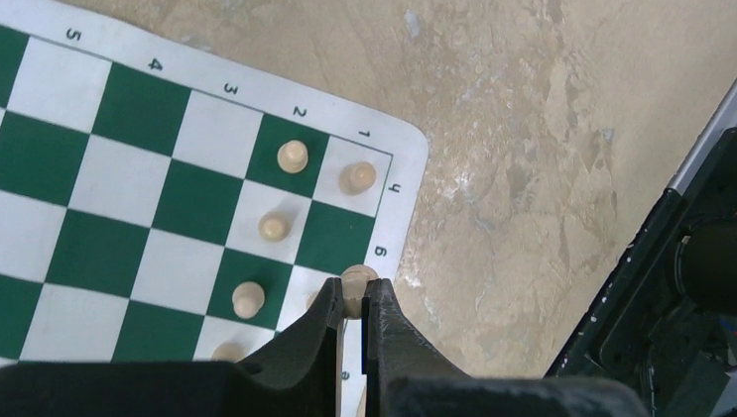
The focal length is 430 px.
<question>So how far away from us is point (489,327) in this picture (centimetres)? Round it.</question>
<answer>26</answer>
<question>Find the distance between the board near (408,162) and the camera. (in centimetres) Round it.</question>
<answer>25</answer>
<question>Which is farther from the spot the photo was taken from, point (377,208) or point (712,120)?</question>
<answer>point (712,120)</answer>
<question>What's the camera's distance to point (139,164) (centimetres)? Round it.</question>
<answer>22</answer>
